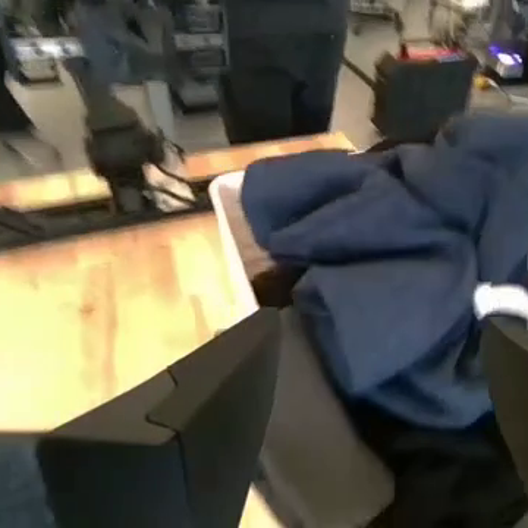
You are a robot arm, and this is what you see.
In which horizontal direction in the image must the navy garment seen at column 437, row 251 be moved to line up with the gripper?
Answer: left
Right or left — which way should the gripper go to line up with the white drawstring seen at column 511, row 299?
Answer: right
